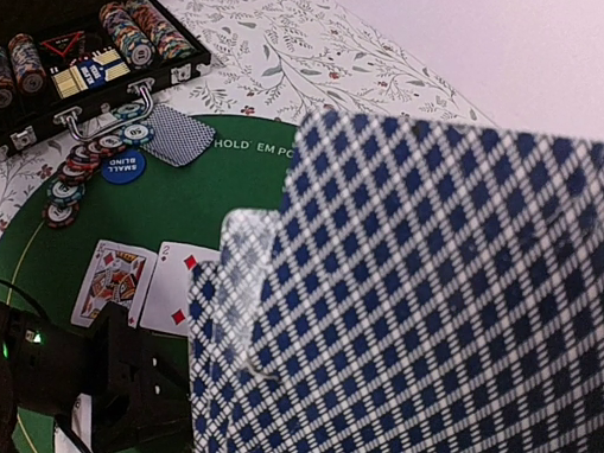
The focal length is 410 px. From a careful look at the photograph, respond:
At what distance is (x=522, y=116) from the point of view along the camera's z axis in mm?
517

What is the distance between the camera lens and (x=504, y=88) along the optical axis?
1.703 feet

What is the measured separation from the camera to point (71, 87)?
0.41 m

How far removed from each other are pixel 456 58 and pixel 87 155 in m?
0.53

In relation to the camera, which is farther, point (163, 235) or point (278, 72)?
point (278, 72)

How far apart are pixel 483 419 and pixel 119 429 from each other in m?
0.22

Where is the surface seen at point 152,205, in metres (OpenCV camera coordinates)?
(-0.146, -0.019, 0.376)

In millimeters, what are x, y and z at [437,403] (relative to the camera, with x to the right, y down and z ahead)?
(15, 20, 41)

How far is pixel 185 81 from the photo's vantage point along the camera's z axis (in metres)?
0.48

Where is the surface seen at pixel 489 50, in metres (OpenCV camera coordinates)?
(0.272, -0.257, 0.506)

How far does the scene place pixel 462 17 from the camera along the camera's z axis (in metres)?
0.51

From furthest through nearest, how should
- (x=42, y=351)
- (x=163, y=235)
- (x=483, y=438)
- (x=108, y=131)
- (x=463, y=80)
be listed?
(x=463, y=80), (x=108, y=131), (x=163, y=235), (x=42, y=351), (x=483, y=438)

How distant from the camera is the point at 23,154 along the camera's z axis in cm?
37.8

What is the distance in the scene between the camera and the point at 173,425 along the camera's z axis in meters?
0.25

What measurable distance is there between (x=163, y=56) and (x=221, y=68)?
0.08 metres

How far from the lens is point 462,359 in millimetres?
39

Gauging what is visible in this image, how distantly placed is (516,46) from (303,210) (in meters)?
0.57

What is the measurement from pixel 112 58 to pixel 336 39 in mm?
348

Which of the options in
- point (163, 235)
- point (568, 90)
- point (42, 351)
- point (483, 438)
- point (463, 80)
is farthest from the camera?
point (463, 80)

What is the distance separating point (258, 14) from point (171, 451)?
24.51 inches

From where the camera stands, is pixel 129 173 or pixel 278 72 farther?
pixel 278 72

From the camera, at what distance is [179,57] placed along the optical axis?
456 millimetres
